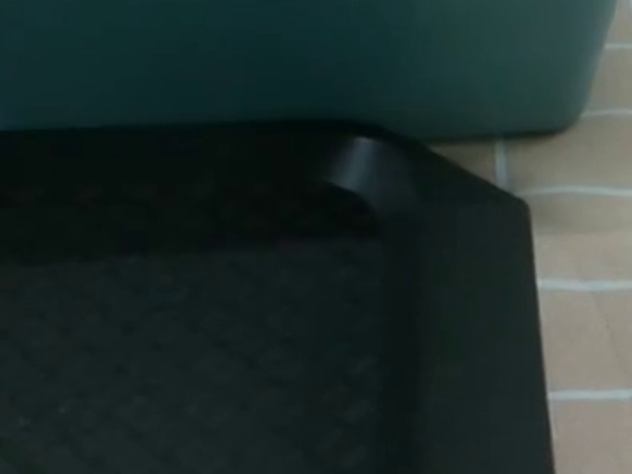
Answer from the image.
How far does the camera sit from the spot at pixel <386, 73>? Somewhere near 39.3 centimeters.
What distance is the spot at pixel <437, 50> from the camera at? The camera is 38.6 centimeters from the spot at pixel <437, 50>.
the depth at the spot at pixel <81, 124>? Around 41.0 centimeters.
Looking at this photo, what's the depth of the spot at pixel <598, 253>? 37.0 centimeters, roughly.
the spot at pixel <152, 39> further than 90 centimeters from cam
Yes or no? no
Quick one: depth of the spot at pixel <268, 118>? Close to 40.6 centimeters.
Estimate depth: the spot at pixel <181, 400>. 33.6 centimeters, roughly.
